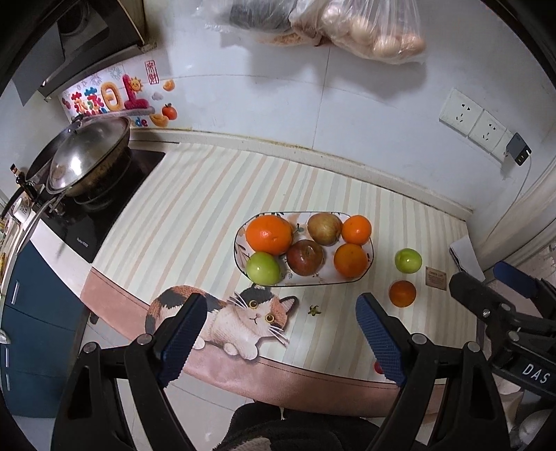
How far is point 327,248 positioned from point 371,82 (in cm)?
36.1

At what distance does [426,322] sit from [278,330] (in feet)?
1.044

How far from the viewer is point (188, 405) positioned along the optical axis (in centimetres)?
76.0

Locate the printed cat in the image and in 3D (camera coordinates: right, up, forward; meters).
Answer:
[240,312], at (-0.067, -0.156, 0.357)

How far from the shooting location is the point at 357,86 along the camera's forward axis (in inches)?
13.90

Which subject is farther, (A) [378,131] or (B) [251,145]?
(B) [251,145]

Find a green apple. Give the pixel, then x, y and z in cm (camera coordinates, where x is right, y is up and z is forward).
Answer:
(263,268), at (-2.3, -6.9, 33.7)

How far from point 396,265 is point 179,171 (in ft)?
1.952

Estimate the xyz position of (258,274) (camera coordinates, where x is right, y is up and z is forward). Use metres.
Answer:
(-0.032, -0.079, 0.335)

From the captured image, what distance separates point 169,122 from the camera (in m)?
0.566

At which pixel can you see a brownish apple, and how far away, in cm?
(323, 228), 38.5 cm

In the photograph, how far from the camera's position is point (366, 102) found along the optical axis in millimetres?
374

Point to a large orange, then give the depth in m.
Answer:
(269, 234), 0.358 m

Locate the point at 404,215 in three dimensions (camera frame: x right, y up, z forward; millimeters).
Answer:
(331, 28, 491)

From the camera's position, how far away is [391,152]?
17.92 inches

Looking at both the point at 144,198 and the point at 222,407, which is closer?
the point at 144,198

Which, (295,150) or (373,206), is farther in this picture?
(295,150)

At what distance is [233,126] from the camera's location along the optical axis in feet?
1.773

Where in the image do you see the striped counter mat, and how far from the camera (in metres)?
(195, 207), 0.478 metres

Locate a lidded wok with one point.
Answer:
(82,160)

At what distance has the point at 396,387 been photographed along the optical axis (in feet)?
0.903

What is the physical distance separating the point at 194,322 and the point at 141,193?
0.548 meters

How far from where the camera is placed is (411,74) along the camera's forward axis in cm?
27.9
